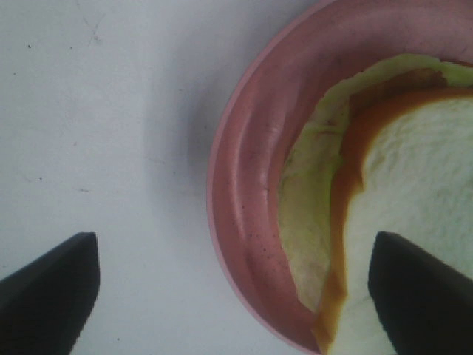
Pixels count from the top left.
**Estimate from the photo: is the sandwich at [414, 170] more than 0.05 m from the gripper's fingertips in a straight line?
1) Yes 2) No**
1

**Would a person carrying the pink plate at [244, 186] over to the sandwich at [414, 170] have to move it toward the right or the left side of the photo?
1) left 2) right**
2

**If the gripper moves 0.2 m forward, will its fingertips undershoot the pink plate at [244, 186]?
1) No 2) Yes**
1

